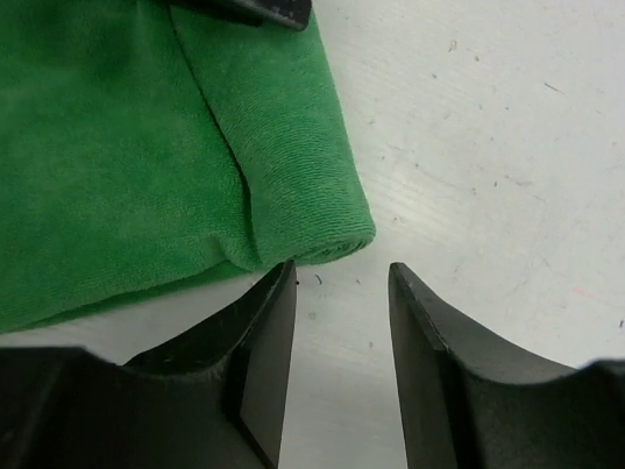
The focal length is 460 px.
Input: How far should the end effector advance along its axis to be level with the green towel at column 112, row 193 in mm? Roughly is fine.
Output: 39 mm.
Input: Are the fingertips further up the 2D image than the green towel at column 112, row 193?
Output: No.
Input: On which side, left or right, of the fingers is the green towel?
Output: Left.
